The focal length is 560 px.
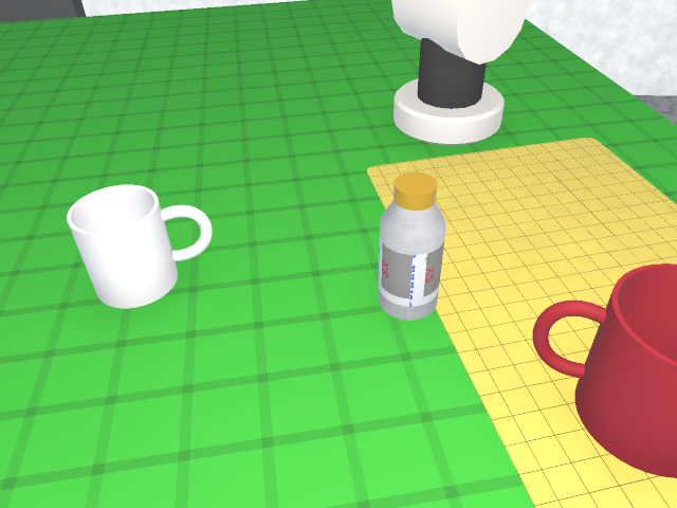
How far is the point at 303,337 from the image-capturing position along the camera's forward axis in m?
0.432

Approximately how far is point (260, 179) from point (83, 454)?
0.339 meters

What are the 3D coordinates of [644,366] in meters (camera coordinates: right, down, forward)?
(0.164, 0.060, 0.301)

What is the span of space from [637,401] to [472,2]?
0.415m

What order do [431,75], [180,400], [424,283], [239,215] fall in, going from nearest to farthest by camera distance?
1. [180,400]
2. [424,283]
3. [239,215]
4. [431,75]

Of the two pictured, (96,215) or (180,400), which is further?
(96,215)

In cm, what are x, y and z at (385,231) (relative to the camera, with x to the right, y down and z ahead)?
(3.4, -1.6, 40.3)

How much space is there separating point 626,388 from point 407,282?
0.159 metres

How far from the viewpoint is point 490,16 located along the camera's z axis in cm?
58.3

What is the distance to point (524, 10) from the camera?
23.79 inches

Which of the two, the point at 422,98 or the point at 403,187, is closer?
the point at 403,187

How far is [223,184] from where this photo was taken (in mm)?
607

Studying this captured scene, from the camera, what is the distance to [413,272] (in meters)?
0.411

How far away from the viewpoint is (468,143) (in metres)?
0.660

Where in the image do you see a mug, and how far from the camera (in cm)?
[626, 368], 31.3 cm

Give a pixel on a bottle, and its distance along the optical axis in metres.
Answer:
(410, 248), 0.397 metres

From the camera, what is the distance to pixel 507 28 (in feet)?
1.984

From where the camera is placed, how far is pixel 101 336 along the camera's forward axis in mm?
439

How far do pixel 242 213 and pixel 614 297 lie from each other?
14.00 inches
